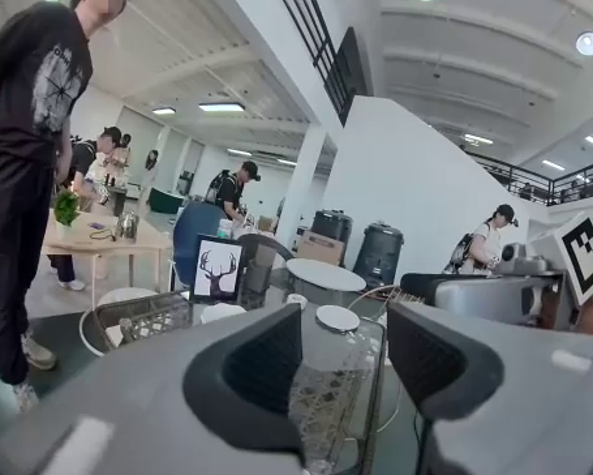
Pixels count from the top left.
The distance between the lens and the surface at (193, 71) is 2.21 m.
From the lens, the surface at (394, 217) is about 2.95 m away.
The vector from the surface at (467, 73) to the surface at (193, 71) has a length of 6.01 m.
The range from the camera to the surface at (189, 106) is 3.94 m.
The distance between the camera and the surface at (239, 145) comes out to 5.70 m.
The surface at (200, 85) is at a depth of 2.90 m.
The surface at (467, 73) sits 2.66 m from the camera.
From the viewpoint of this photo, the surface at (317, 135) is 2.81 m away.
